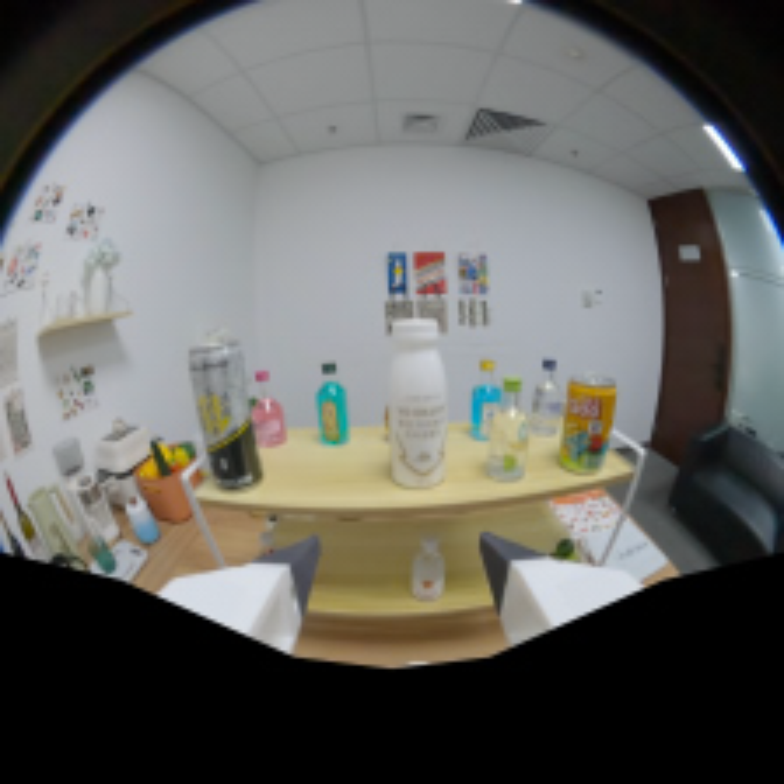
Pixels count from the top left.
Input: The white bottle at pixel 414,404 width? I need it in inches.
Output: Around 1.9 inches, I'd say.
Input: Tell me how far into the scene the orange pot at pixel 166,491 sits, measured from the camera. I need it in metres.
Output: Roughly 0.599 metres from the viewpoint.
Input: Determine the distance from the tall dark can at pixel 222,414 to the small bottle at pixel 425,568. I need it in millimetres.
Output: 262 millimetres or so.
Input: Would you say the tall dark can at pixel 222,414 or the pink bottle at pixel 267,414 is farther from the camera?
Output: Probably the pink bottle.
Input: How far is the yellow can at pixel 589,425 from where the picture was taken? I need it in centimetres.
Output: Roughly 24.5 centimetres.
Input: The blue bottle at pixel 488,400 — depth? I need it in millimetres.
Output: Roughly 353 millimetres from the viewpoint.
